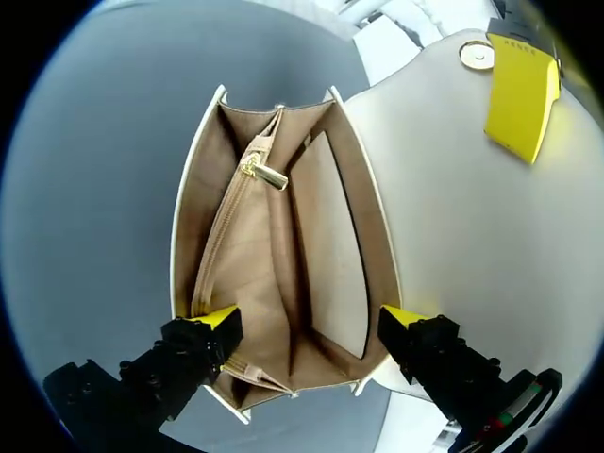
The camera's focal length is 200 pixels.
[INFO] depth of the point at (155, 211): 13.8 centimeters
[INFO] measured depth of the point at (313, 98): 25.6 centimeters
[INFO] distance camera to the point at (226, 100): 18.0 centimeters
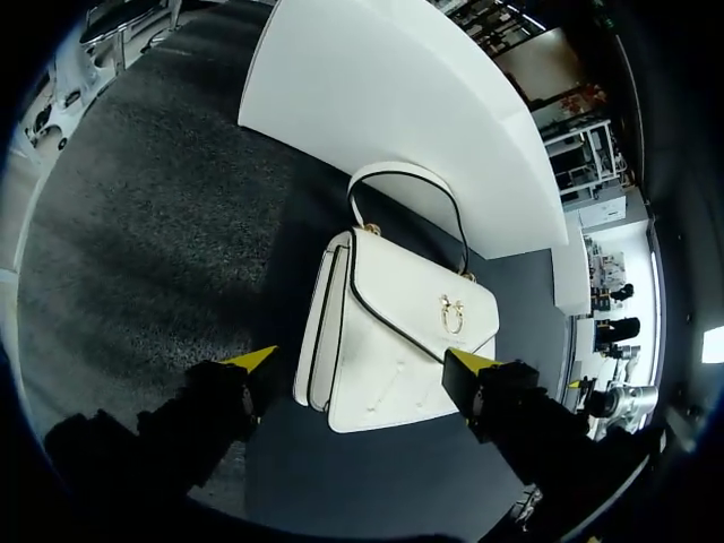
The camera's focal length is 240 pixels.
[INFO] depth of the point at (448, 134): 14.7 centimeters
[INFO] measured depth of the point at (313, 457): 16.6 centimeters
[INFO] distance camera to the point at (268, 190): 18.4 centimeters
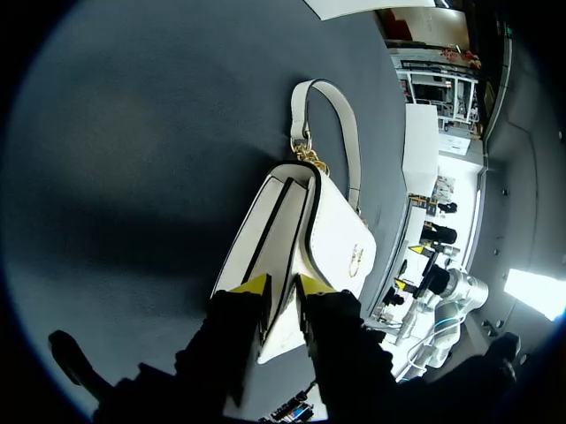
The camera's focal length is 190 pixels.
[INFO] depth of the point at (200, 250): 11.8 centimeters
[INFO] measured depth of the point at (202, 63): 8.4 centimeters
[INFO] distance camera to the point at (312, 182): 12.3 centimeters
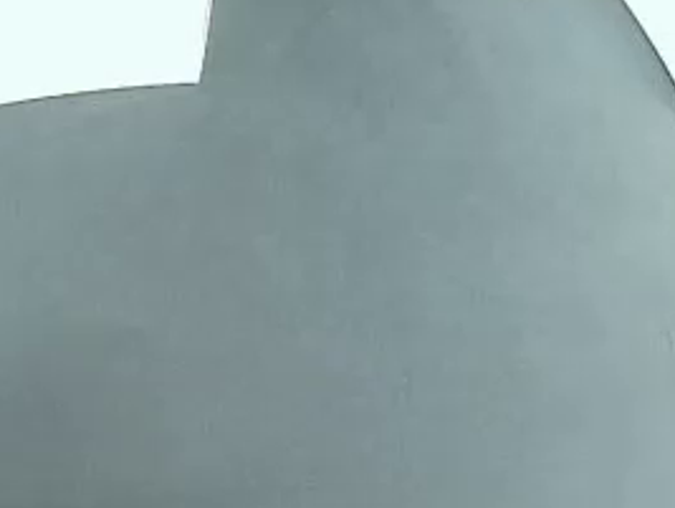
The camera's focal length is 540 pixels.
[INFO] depth of the point at (170, 254): 28.3 centimeters
[INFO] measured depth of the point at (279, 448): 26.3 centimeters
[INFO] distance camera to the point at (56, 302): 25.4 centimeters
